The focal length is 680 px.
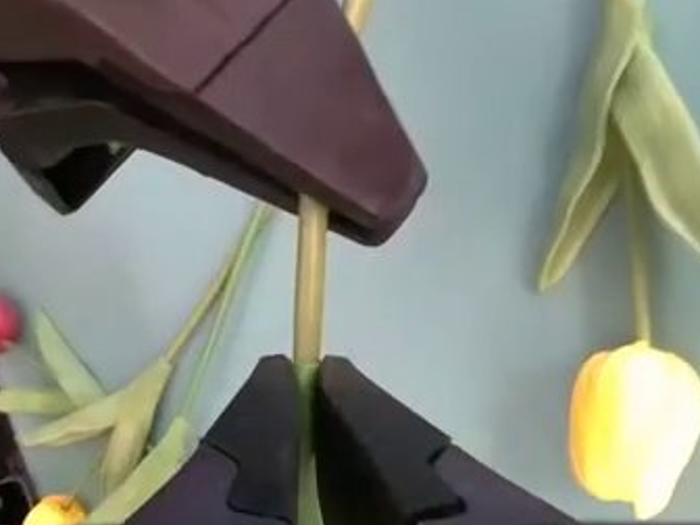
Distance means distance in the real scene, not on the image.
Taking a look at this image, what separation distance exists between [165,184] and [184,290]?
55 millimetres

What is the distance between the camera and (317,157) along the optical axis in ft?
0.317

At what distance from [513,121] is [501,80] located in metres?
0.015

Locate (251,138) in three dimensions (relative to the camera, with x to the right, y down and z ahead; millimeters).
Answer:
(-14, -17, 95)

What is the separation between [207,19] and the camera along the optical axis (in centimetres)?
9.2

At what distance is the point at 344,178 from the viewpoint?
3.86 inches

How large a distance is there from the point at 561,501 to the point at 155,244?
218 mm

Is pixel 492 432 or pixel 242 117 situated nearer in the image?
pixel 242 117

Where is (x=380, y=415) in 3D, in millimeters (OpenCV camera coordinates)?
(3, 19, 83)

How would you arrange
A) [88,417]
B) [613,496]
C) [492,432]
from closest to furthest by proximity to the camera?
[613,496], [492,432], [88,417]

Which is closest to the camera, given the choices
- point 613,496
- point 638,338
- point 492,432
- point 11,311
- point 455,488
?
point 455,488

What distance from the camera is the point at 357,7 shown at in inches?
5.03

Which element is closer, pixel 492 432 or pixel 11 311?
pixel 492 432

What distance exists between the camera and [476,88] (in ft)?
0.811

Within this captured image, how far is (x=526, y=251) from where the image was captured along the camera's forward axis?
239 millimetres

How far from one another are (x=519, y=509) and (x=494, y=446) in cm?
19.0

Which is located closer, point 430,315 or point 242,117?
point 242,117

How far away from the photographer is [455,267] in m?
0.252

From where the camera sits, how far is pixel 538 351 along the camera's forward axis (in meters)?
0.237

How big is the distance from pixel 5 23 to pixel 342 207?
2.10 inches

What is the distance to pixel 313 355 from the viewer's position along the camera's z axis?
0.103 meters

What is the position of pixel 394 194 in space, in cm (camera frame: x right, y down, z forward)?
(0.6, -1.0, 10.1)

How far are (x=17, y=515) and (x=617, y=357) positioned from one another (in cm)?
34.9
